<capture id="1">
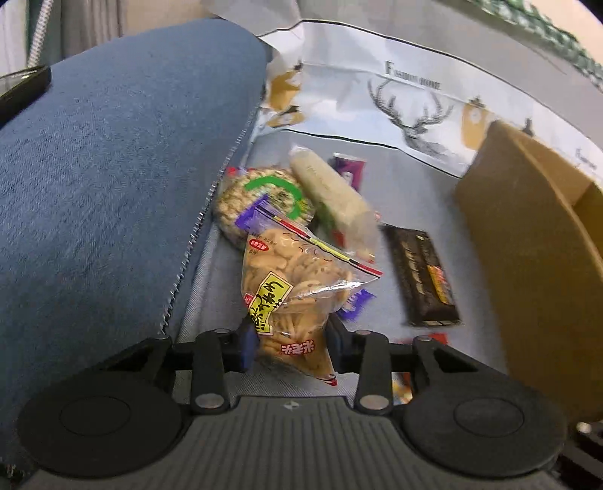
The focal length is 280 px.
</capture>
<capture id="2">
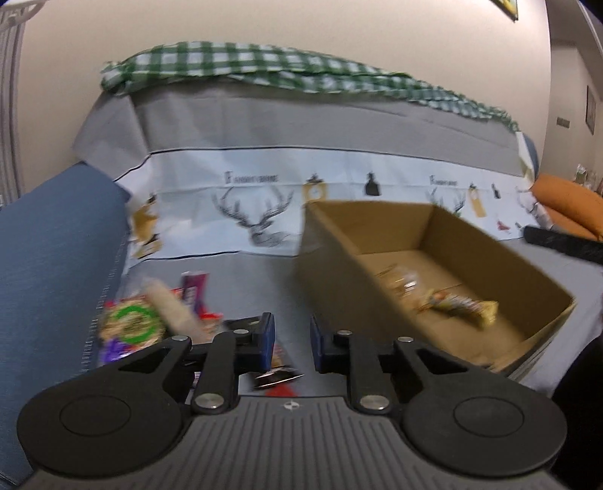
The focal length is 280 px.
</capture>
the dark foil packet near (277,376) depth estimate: 0.273 metres
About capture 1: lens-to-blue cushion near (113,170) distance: 0.098 metres
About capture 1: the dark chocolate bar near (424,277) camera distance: 0.228 metres
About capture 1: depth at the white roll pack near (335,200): 0.220 metres
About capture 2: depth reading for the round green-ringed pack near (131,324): 0.279 metres
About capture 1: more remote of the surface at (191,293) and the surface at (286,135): the surface at (286,135)
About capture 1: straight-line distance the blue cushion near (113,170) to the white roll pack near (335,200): 0.164 metres
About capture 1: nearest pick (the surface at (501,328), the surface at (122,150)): the surface at (122,150)
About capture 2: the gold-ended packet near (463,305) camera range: 0.348 metres
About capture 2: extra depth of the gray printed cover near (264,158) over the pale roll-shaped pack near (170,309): 0.348 metres
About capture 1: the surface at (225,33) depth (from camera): 0.272 metres
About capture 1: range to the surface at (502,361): 0.195 metres
